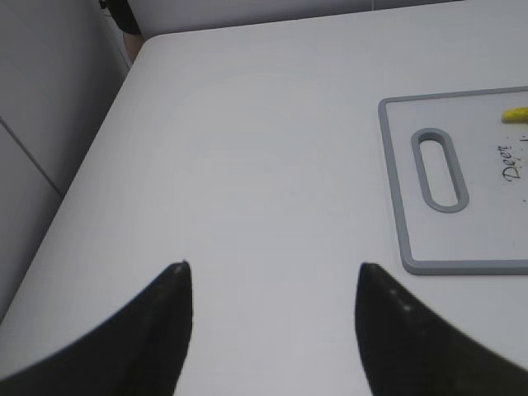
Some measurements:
The board located at (396, 165) left of the gripper? no
The slotted handle located at (441, 169) closer than 24 cm to the fingertips? no
Along the approach direction, how far must the gripper still advance to reach the board located at (396, 165)? 30.4 cm
